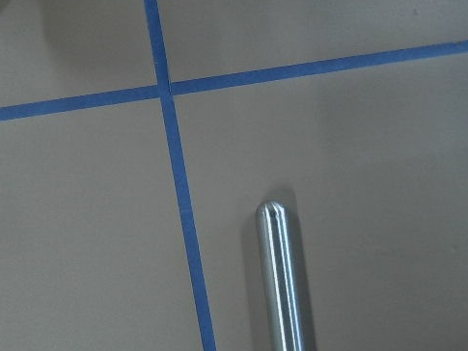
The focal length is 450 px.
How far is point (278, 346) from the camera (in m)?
0.338
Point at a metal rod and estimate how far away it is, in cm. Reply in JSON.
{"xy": [272, 222], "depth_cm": 33.6}
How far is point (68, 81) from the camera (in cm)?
33.4
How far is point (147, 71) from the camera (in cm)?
33.8
